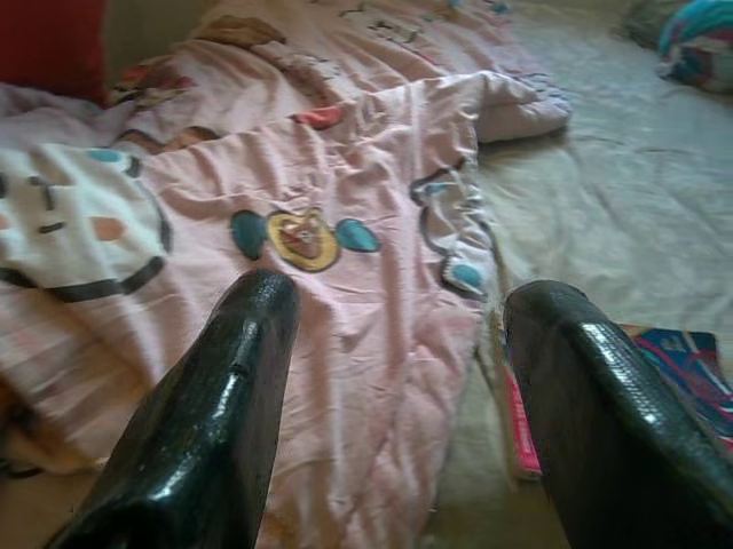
How far from the camera would you say the spot at pixel x=304, y=128 is?
(1) 533 mm
(2) 974 mm
Answer: (1) 533 mm
Which sits in front relative to the camera, the hanging blanket at x=343, y=230 or the spot at pixel x=369, y=320?
(1) the hanging blanket at x=343, y=230
(2) the spot at pixel x=369, y=320
Answer: (2) the spot at pixel x=369, y=320
Which is the more distant of the spot at pixel x=661, y=44 and the spot at pixel x=562, y=180?
(1) the spot at pixel x=661, y=44
(2) the spot at pixel x=562, y=180
Answer: (1) the spot at pixel x=661, y=44
